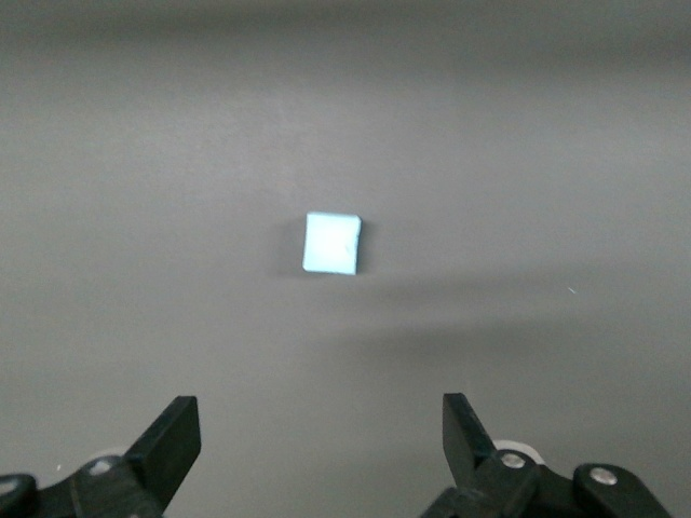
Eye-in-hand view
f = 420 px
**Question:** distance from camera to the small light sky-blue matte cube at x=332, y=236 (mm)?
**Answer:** It's about 470 mm away.

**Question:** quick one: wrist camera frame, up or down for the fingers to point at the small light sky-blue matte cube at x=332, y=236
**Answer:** Up.

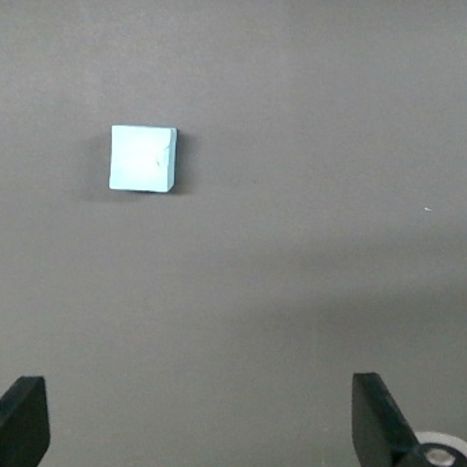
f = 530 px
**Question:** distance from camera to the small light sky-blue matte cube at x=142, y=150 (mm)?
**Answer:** It's about 514 mm away.

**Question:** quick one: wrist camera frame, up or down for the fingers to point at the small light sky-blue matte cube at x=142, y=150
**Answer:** Up.

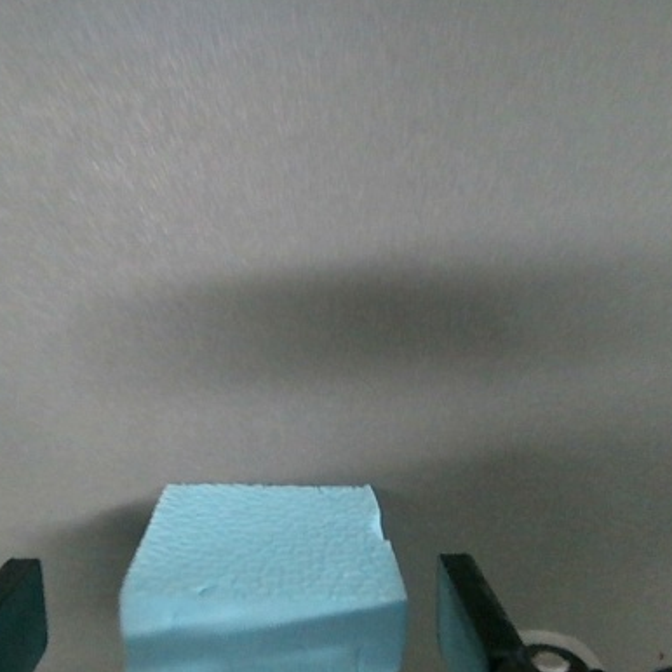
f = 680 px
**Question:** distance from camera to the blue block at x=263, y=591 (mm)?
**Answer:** It's about 136 mm away.

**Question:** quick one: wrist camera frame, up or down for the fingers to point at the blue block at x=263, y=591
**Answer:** Up.

